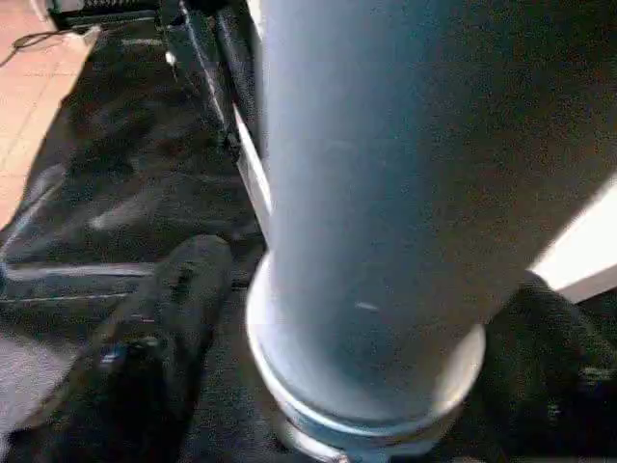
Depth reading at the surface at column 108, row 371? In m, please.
0.058 m.
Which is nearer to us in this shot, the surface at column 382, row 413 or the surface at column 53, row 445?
The surface at column 53, row 445.
